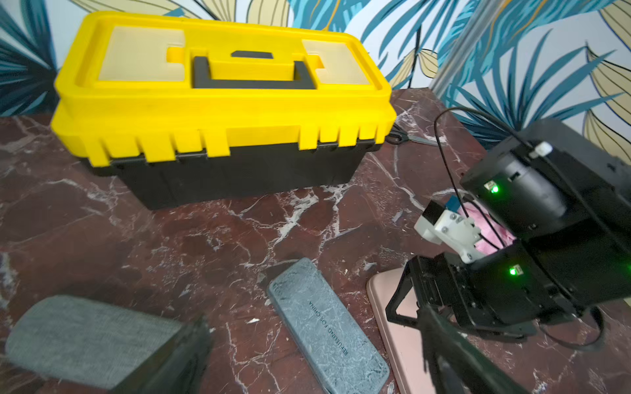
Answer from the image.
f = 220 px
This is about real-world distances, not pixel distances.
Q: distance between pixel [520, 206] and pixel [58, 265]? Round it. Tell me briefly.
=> Around 48 cm.
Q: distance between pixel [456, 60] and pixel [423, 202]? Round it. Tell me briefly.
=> Around 46 cm.
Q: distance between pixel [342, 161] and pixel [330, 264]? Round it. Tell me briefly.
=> Around 15 cm.
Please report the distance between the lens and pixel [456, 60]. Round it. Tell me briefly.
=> 63 cm or so.
